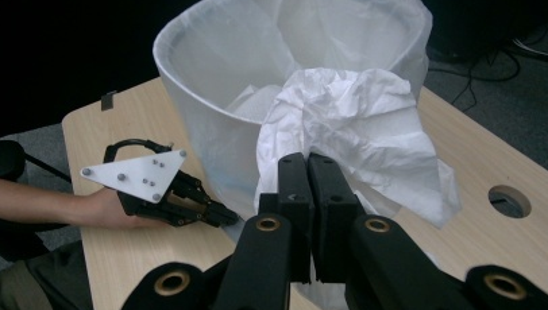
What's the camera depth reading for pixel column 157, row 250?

38.3 cm.

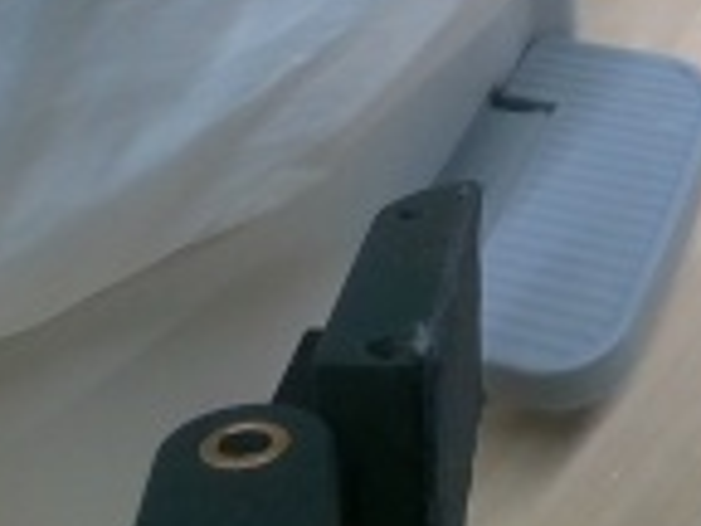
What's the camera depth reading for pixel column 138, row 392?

15.4 cm.

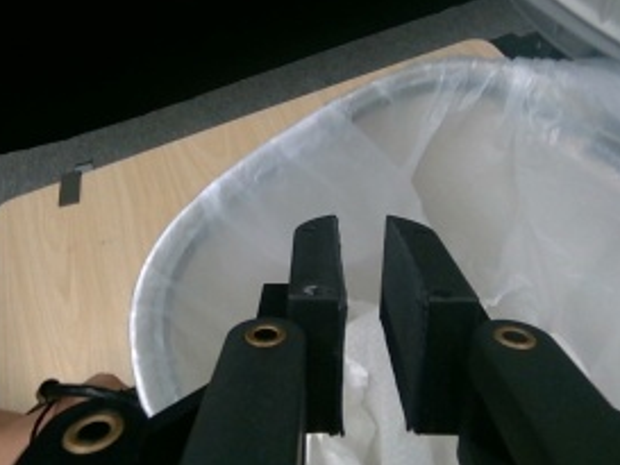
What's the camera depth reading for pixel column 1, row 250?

48.8 cm.

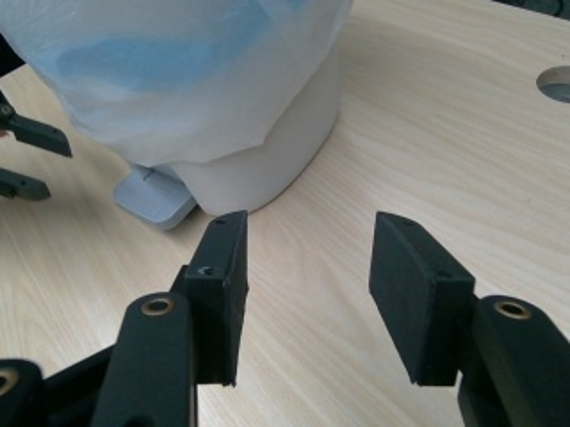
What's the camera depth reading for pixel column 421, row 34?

40.5 cm.

